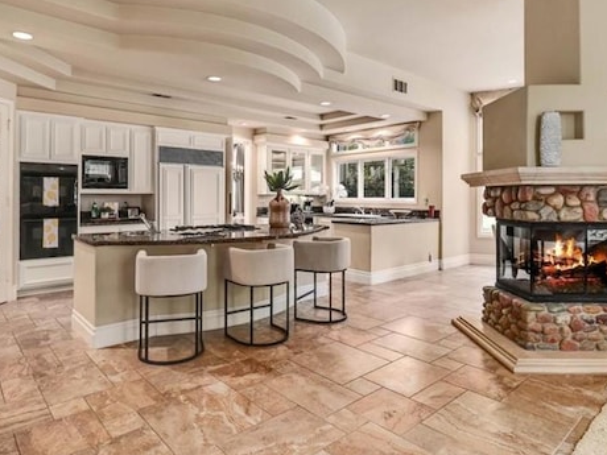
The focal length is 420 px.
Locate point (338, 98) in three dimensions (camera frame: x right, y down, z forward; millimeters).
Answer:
(475, -1780, 5682)

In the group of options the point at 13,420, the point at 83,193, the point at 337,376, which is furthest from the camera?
the point at 83,193

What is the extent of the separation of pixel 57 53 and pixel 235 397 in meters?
3.77

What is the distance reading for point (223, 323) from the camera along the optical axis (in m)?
4.09

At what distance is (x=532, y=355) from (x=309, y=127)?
19.6 feet

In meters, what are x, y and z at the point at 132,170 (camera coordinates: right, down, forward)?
(-2.53, -0.84, 6.05)

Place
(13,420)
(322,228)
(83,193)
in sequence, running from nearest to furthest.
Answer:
(13,420) < (322,228) < (83,193)

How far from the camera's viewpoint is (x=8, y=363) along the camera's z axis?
10.3ft

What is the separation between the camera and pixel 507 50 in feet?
17.1

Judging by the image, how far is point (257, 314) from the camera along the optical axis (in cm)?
433

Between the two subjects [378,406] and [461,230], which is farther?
[461,230]

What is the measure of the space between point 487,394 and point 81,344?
3.18 meters

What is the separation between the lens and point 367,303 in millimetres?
5004

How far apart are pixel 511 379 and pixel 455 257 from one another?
4.52m

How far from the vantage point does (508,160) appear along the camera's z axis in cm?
353

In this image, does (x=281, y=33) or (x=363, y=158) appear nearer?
(x=281, y=33)

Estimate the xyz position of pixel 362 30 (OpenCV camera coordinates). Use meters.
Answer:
(0.65, -2.18, 4.55)

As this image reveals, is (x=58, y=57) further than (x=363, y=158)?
No

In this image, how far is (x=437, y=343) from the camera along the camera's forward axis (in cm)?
375

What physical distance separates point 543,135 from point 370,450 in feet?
8.35

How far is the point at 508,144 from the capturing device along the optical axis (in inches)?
139

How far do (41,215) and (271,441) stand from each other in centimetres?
434

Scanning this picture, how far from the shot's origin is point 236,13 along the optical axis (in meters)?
3.39
